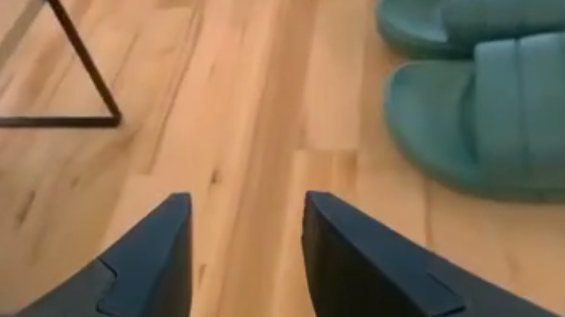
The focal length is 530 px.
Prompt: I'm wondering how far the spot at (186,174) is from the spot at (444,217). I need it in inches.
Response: 7.3 in

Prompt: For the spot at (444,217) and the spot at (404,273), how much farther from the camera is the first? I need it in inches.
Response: 11.1 in

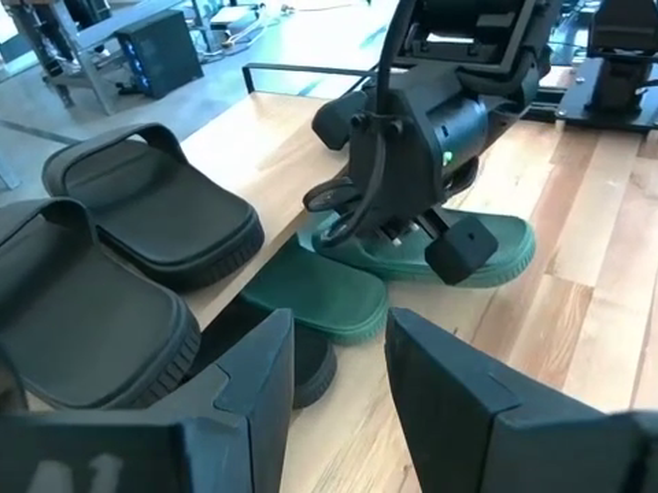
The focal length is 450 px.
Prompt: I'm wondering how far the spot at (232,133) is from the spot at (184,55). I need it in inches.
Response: 130.2 in

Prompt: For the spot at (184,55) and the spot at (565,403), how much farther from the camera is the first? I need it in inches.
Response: 128.2 in

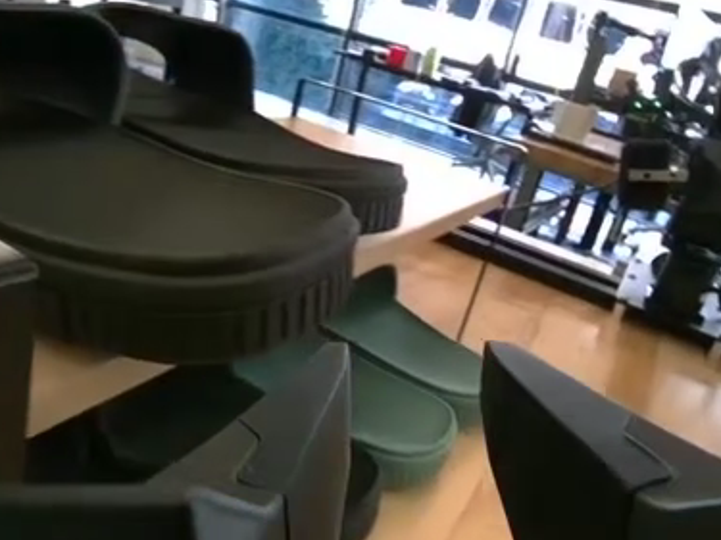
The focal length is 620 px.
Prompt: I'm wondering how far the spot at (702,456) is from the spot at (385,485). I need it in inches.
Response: 12.1 in

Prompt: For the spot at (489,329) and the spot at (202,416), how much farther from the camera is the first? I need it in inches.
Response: 10.5 in

